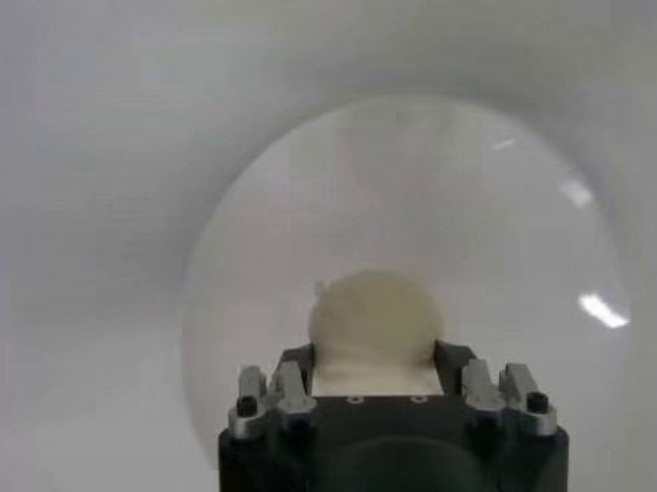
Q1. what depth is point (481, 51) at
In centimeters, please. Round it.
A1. 31 cm

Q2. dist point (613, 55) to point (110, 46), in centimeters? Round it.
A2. 35 cm

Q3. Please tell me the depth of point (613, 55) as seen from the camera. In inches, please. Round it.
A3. 13 in

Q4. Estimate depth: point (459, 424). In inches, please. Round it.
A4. 6 in

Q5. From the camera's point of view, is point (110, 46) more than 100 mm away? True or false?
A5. True

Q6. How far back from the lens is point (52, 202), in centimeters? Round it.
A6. 28 cm

